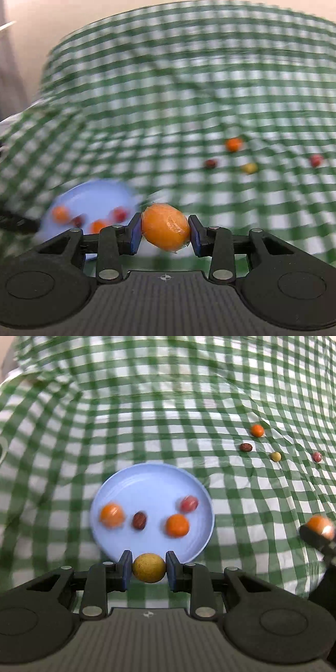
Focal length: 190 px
**At what distance from the camera does the yellow-brown round fruit at (149, 569) appear?**
About 12.5 centimeters

**What is the depth value of the dark red fruit at (139, 520)?**
About 29.5 centimeters

**How far into the scene is the orange fruit at (257, 430), counting from the camera?**
About 44.7 centimeters

**For the log: distance between the orange fruit at (257, 430) and the dark red fruit at (139, 520)?**
About 39.0 centimeters

**Is the green checked cloth at (155, 414) further back in the scene than the light blue plate at (153, 481)?**
Yes

**Measure how far the point at (115, 592) and the light blue plate at (153, 481) are from each other.**
About 20.4 centimeters

